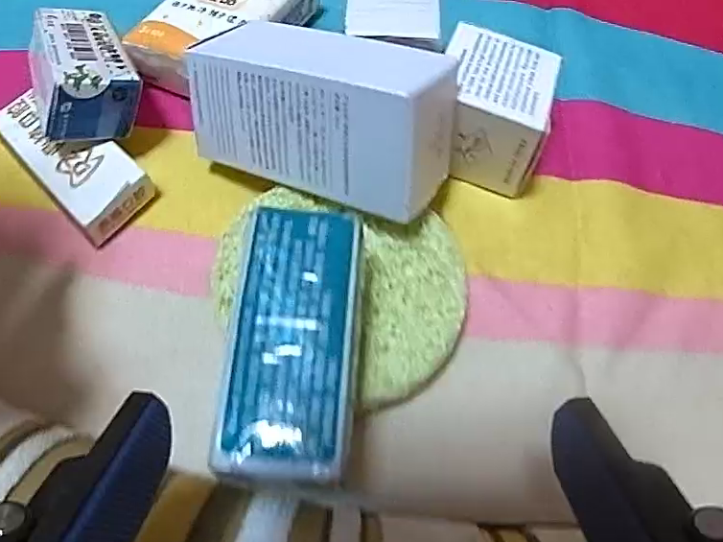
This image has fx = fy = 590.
What's the straight distance from the teal foil-wrapped box near (287,407) over to the green sponge near (414,272)? Reply in plain English.
=> About 65 mm, straight-line.
How much distance separates the camera from the green sponge? Reply in plain English.
=> The depth is 179 mm.
will need to grip the teal foil-wrapped box near (287,407), how wide is it
Reply in plain English.
=> Roughly 30 mm.
